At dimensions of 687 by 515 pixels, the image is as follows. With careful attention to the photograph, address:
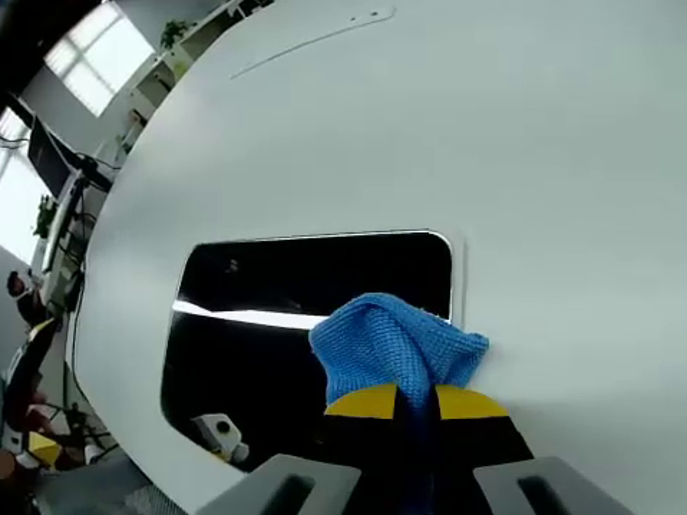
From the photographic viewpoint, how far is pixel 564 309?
11.3cm

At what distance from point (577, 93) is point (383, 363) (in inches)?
9.00

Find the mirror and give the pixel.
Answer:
(299, 319)

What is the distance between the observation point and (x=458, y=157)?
17.1 cm

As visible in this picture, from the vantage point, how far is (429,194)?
0.17 metres

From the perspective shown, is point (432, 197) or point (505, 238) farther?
point (432, 197)

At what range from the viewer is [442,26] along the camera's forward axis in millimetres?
247

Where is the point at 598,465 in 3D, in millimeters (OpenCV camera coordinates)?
(111, 100, 76)

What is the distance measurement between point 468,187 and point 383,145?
0.234 ft

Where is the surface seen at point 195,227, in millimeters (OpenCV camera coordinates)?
(-144, -28, 266)

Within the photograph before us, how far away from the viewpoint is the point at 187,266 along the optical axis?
0.24m

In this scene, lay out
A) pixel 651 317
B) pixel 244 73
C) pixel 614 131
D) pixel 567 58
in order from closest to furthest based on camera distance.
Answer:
pixel 651 317, pixel 614 131, pixel 567 58, pixel 244 73

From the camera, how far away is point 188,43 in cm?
282.3

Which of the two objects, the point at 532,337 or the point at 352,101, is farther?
the point at 352,101

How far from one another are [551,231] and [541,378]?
7.5cm

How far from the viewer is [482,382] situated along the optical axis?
4.65 inches

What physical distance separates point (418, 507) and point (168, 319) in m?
0.25

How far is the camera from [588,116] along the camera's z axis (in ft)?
0.46

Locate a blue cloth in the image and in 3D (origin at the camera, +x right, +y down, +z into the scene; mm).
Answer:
(398, 345), at (19, 31, 102)
